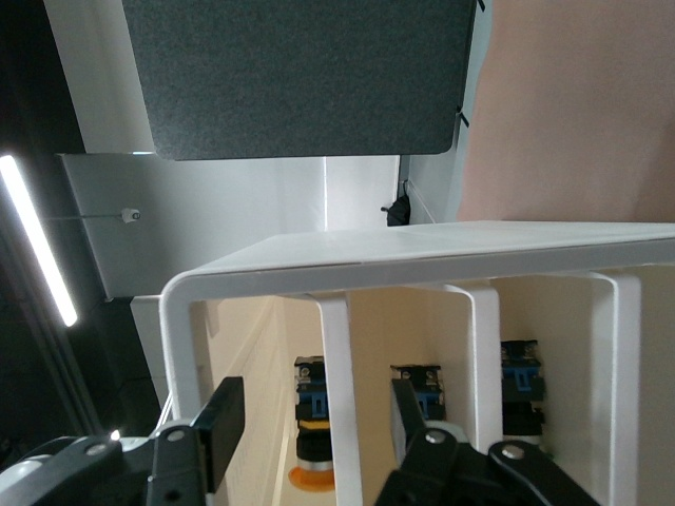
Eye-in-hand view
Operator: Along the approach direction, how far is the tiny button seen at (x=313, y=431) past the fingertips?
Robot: 7.8 centimeters
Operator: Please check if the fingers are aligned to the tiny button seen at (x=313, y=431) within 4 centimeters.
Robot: no
